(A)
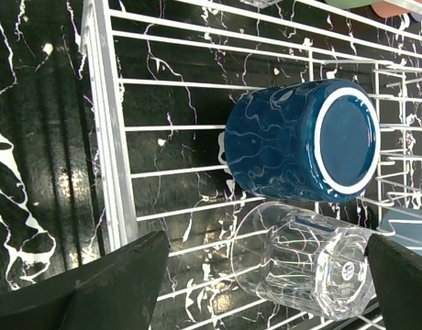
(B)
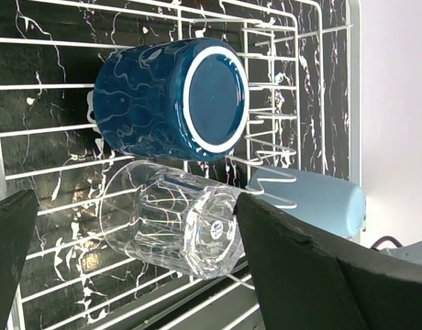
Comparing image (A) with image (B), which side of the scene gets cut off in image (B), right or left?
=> left
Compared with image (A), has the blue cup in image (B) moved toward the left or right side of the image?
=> left
